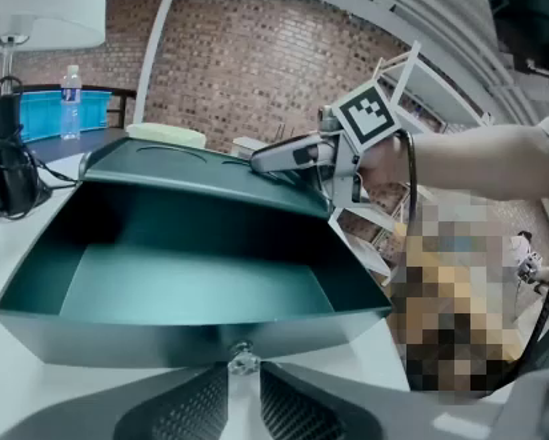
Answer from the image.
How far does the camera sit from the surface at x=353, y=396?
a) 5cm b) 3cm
a
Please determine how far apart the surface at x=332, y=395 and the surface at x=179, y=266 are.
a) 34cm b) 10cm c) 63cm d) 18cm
d
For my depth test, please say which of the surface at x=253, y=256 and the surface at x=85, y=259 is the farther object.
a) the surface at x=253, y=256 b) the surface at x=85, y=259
a
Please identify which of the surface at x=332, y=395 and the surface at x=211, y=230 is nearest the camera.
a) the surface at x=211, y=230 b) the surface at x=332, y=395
b
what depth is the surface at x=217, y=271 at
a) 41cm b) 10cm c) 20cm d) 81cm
c
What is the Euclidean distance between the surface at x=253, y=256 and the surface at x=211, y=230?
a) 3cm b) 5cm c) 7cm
c
